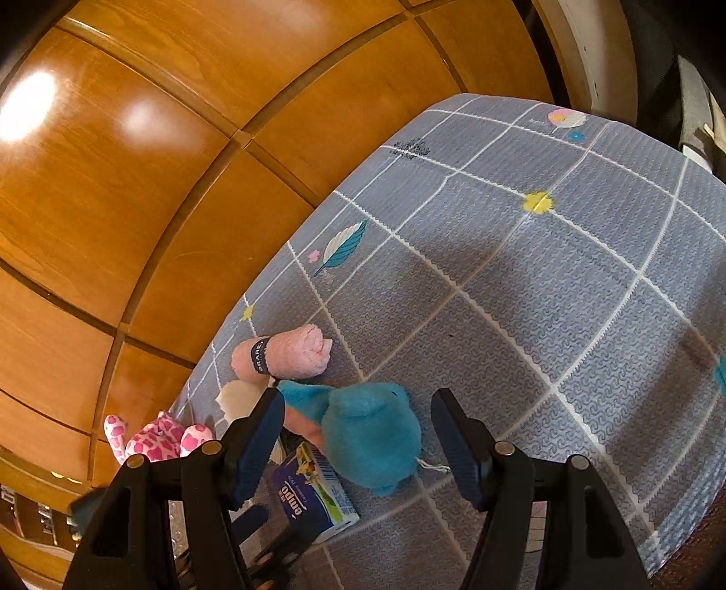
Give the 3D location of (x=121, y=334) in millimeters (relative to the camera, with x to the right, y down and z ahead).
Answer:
(-424, 31, 373)

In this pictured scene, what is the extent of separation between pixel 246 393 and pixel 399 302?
18.2 centimetres

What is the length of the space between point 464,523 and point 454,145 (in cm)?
36.5

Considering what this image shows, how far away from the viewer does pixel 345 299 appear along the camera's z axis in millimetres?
281

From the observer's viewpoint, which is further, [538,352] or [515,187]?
[515,187]

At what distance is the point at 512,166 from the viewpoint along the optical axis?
211mm

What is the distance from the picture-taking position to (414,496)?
6.24 inches

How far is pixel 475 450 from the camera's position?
0.07 metres

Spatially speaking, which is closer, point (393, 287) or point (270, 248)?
point (393, 287)

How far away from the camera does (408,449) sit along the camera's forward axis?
5.41 inches

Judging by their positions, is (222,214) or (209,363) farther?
(209,363)

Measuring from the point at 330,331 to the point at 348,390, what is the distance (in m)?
0.13

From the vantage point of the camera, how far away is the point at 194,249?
37.3cm

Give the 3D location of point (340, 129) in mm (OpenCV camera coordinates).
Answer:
(-25, -289, 359)

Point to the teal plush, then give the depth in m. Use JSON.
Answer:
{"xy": [372, 435], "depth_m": 0.134}

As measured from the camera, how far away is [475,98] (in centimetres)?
28.6

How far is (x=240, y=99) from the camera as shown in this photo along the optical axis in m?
0.27

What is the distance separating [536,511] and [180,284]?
51.2 centimetres
